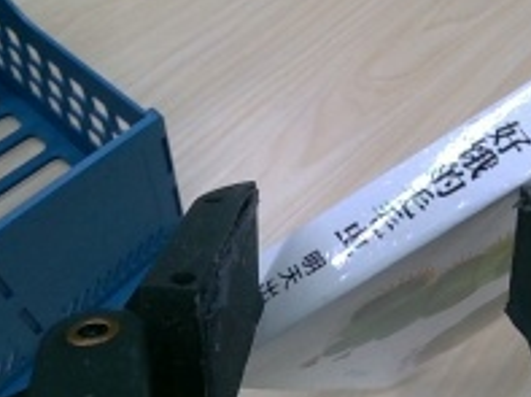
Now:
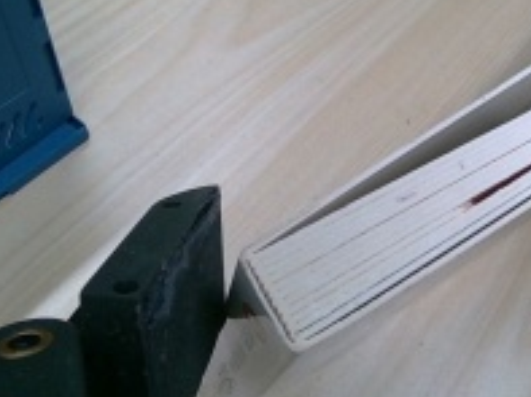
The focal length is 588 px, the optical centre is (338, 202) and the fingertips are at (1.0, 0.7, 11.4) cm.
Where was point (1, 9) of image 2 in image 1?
[149, 174]
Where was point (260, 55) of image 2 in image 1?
[324, 173]
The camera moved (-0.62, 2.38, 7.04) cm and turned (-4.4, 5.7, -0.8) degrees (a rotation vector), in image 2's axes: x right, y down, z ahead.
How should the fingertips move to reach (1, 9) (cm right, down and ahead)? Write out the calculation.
In image 1: (149, 174)
Lens distortion: small
With the camera's turn undone = (149, 174) rotated by (4.4, -5.7, 0.8) degrees = (81, 123)
Disparity in y = 123 − 9 = 114 px
Pixels from centre = 123 − 202 = -79 px
Depth = (focal length × move down − pixels from centre × move ahead) ÷ disparity = (588 × 2.38 − (-79) × 7.04) ÷ 114 = (1399.44 − (-556.16)) ÷ 114 = 1955.6 ÷ 114 = 17.2 cm
Right of the camera ≈ -10.0 cm
Down from the camera ≈ -5.7 cm
Offset = (right, down, depth) − fingertips = (-10.0, -5.7, 17.2) − (1.0, 0.7, 11.4) = (-11.0, -6.4, 5.8) cm
Would the fingertips close on that exact spot? no
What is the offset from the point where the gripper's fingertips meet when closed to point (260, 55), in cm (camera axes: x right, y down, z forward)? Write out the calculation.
In image 1: (324, 173)
Lens distortion: small
With the camera's turn undone = (324, 173) rotated by (4.4, -5.7, 0.8) degrees = (266, 126)
Disparity in y = 126 − 55 = 71 px
Pixels from centre = 126 − 202 = -76 px
Depth = (focal length × move down − pixels from centre × move ahead) ÷ disparity = (588 × 2.38 − (-76) × 7.04) ÷ 71 = (1399.44 − (-535.04)) ÷ 71 = 1934.48 ÷ 71 = 27.2 cm
Right of the camera = (x − centre x) × depth ÷ focal length = (260 − 338) × 27.2 ÷ 588 = -3.6 cm
Down from the camera = (y − centre y) × depth ÷ focal length = (55 − 202) × 27.2 ÷ 588 = -6.8 cm
Offset = (right, down, depth) − fingertips = (-3.6, -6.8, 27.2) − (1.0, 0.7, 11.4) = (-4.6, -7.5, 15.8) cm
Would the fingertips close on that exact spot? no
